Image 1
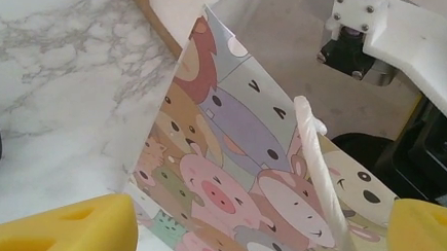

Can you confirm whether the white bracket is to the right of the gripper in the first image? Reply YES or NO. YES.
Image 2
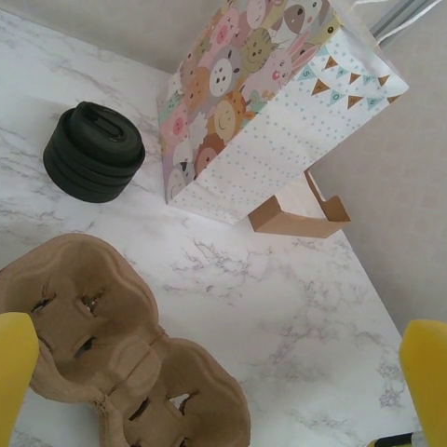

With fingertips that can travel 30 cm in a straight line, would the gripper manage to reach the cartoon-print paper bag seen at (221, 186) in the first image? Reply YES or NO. YES.
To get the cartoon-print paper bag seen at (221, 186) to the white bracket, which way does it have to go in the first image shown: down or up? Up.
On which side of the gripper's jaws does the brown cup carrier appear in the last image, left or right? Left.
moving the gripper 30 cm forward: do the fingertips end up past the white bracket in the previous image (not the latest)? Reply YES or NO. YES.
